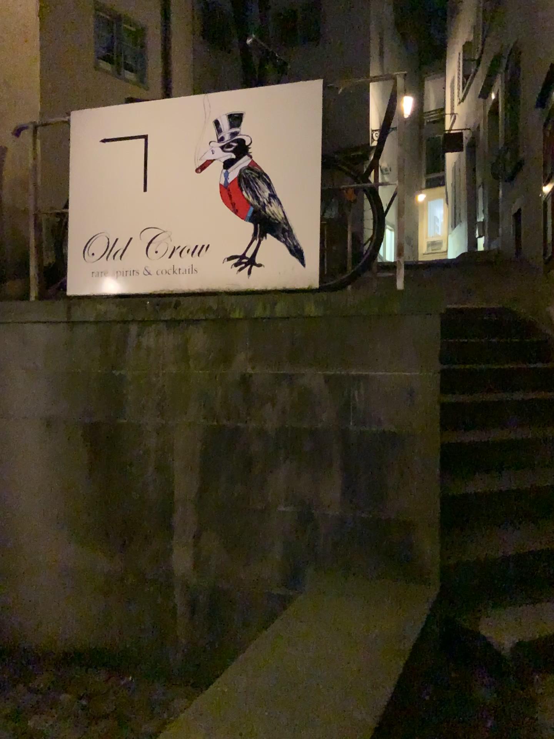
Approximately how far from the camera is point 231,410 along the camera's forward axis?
106 inches

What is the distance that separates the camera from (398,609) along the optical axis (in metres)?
2.23

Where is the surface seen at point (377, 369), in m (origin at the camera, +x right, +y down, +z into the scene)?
(0.42, 0.03, 2.50)

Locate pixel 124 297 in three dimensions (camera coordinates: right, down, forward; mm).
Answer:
(-705, -298, 2852)

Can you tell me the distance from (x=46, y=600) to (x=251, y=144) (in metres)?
2.37

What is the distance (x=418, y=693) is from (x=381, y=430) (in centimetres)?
95

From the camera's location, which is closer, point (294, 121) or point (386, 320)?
point (386, 320)

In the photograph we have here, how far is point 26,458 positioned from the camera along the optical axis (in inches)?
119

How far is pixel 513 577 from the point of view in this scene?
8.66ft

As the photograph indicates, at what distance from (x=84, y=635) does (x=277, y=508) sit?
118 centimetres

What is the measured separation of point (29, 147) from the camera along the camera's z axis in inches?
126

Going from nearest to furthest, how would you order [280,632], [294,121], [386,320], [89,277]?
[280,632]
[386,320]
[294,121]
[89,277]

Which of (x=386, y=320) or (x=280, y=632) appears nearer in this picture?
(x=280, y=632)

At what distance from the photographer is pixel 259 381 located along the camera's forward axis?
104 inches

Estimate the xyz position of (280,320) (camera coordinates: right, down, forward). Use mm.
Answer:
(17, -175, 2627)

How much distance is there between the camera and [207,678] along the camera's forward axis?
8.90 ft

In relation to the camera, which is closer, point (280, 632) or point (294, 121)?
point (280, 632)

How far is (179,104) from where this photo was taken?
2852mm

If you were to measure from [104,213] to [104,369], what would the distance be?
0.75 metres

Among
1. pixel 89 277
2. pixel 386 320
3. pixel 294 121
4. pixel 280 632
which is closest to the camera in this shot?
pixel 280 632

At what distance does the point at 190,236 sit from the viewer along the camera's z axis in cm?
280

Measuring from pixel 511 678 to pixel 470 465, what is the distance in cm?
128

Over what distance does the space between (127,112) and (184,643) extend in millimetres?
2487
